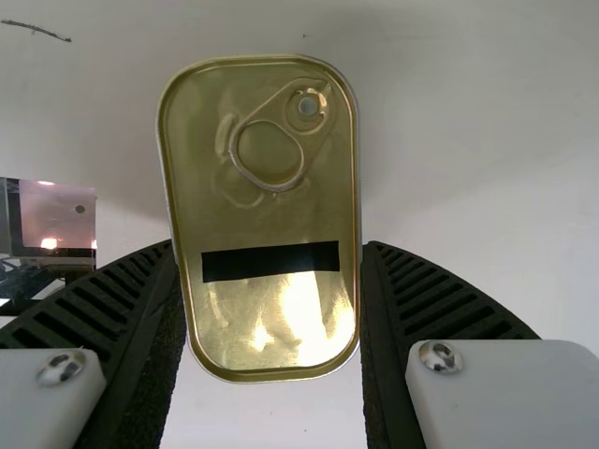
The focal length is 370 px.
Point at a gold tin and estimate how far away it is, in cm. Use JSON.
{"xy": [258, 130], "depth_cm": 10.6}
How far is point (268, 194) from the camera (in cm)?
10.9
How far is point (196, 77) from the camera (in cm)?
10.3
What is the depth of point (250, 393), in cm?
16.9
